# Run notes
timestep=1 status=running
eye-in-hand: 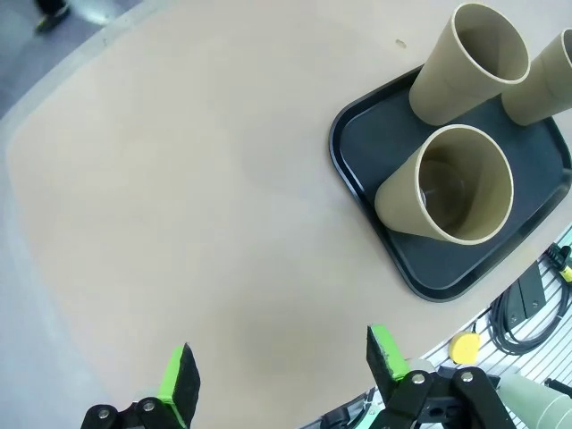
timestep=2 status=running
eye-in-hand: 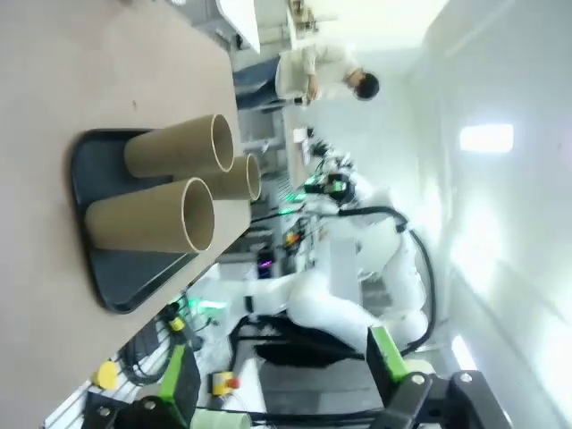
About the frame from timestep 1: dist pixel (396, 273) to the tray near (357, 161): 5 inches
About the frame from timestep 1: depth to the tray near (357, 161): 14 inches
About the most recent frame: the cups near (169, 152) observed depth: 17 inches
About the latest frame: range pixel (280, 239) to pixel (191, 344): 61 inches
